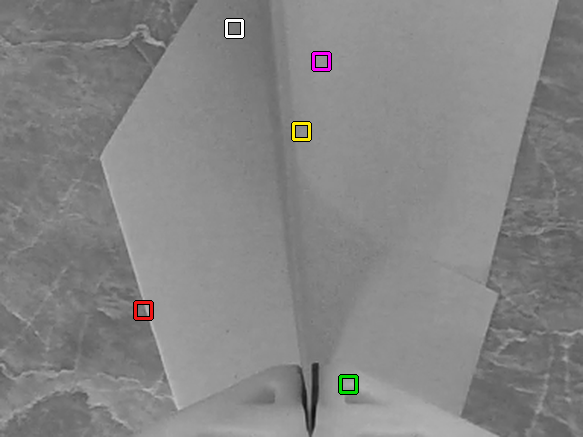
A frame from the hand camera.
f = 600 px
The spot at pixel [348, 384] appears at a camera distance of 8.5 cm.
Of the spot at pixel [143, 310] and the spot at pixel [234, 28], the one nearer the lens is the spot at pixel [143, 310].
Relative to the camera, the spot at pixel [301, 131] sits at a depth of 13.9 cm.
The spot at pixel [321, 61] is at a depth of 14.5 cm.
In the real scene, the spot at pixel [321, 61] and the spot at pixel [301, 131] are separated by 2.0 cm, point to point.
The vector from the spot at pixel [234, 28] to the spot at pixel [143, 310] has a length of 7.9 cm.
